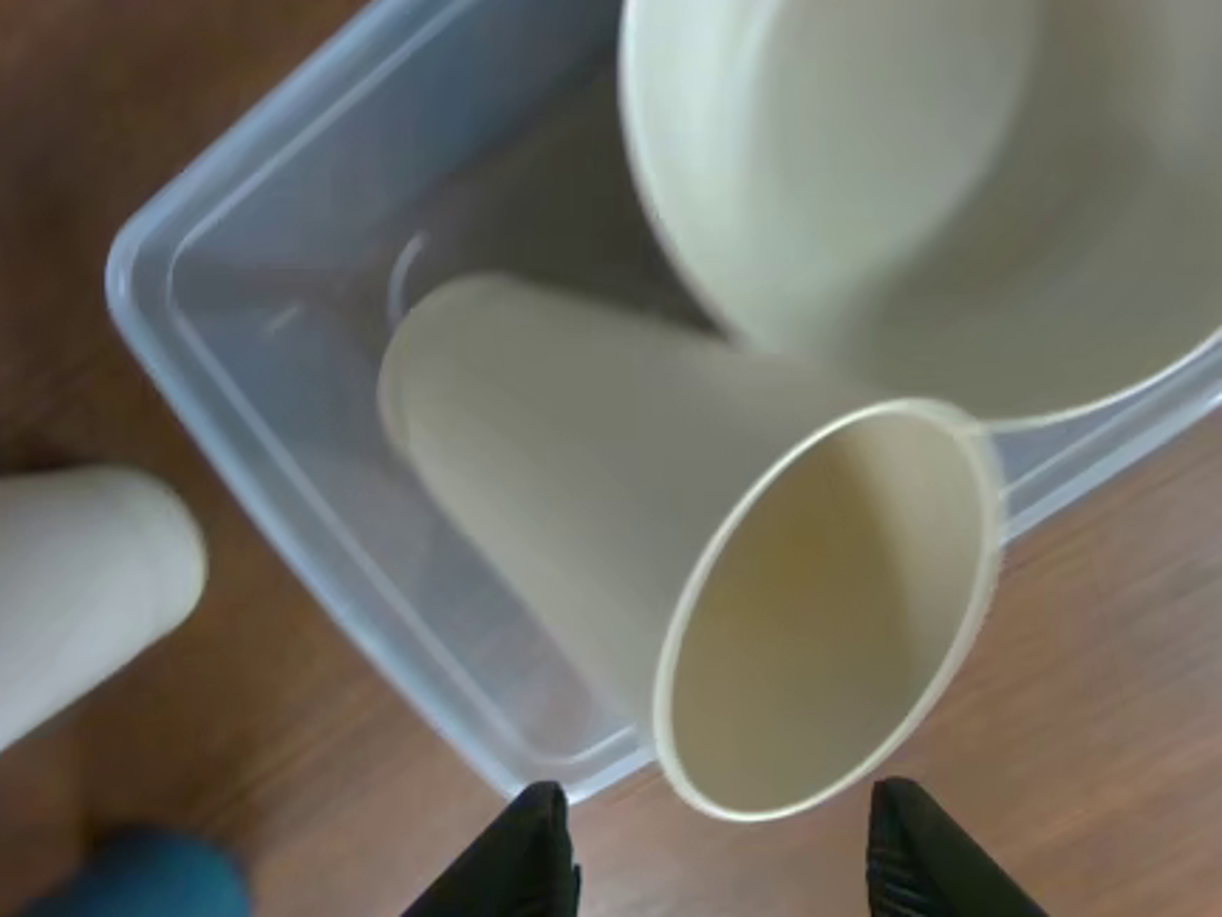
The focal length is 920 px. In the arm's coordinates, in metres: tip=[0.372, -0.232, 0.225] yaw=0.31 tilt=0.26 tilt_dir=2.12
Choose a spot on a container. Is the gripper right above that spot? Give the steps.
Container: pixel (422, 165)
Spot straight below the gripper: (760, 526)
Offset right in the picture: about -0.116 m
Offset up in the picture: about 0.099 m
Picture right, in the arm's axes = (cos(yaw), sin(yaw)) = (cos(0.31), sin(0.31)) = (0.952, 0.305)
Picture up, in the arm's axes = (-sin(yaw), cos(yaw)) = (-0.305, 0.952)
Move = offset right * picture right + offset up * picture up = -0.116 * (0.952, 0.305) + 0.099 * (-0.305, 0.952) = (-0.141, 0.059) m
Goal = tip + move = (0.372, -0.232) + (-0.141, 0.059) = (0.231, -0.173) m
Distance to move = sqrt((-0.141)^2 + 0.059^2) = 0.153 m
Lined up (within 0.02 m)? 0.153 >= 0.02, so no
